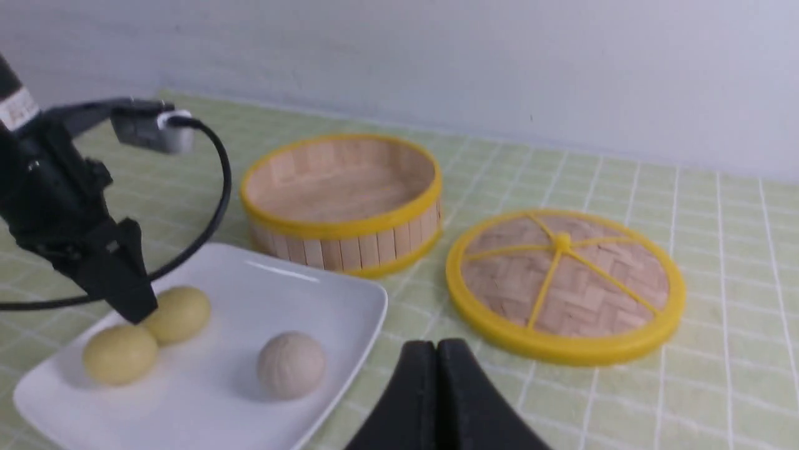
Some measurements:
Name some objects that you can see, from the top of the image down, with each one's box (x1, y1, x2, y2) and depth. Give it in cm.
round bamboo basket: [240, 134, 443, 278], 64.5 cm
round woven lid: [447, 210, 685, 365], 51.4 cm
brown round object: [461, 212, 669, 338], 52.7 cm
white tray: [14, 244, 388, 450], 45.9 cm
yellow potato: [142, 286, 211, 346], 49.4 cm
yellow potato: [82, 324, 158, 386], 45.0 cm
brown round object: [257, 331, 326, 400], 43.0 cm

